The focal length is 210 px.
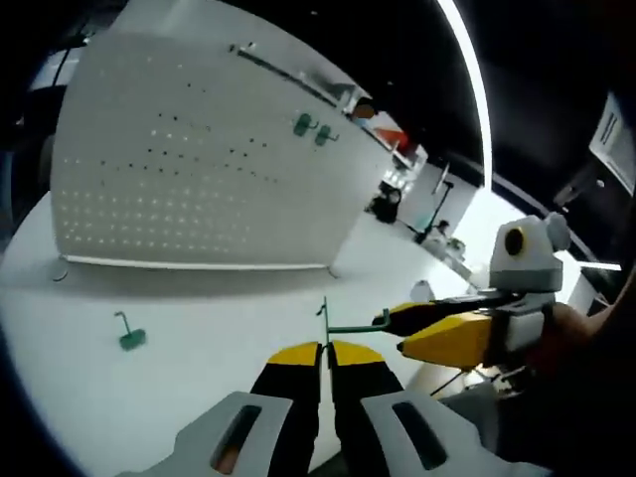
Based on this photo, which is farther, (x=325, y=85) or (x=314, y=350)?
(x=325, y=85)

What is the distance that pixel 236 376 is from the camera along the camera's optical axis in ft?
0.728

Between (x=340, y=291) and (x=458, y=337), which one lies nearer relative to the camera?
(x=458, y=337)

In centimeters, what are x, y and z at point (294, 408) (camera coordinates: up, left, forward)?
(-5.3, 0.9, 5.2)

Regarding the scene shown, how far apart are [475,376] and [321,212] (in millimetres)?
2497

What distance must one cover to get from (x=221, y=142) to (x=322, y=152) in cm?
19.9

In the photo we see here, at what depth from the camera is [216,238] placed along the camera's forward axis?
358 millimetres

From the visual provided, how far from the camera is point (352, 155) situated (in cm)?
43.9

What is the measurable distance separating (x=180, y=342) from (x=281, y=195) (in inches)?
12.23

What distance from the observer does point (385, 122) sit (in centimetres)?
375.3

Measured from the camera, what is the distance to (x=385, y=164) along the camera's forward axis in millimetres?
526

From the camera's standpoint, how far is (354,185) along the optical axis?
500 millimetres

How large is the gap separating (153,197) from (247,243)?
21.3cm

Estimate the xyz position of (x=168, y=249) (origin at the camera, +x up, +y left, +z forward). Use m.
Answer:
(-0.012, 0.271, 0.303)

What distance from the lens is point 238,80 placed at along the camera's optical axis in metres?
0.221

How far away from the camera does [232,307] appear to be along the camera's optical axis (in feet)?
1.075

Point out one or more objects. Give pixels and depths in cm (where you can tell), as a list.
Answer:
- white pegboard [199, 169]: 27.0 cm
- white table [209, 323]: 27.4 cm
- green wire hook [353, 329]
- loose green hook [129, 335]
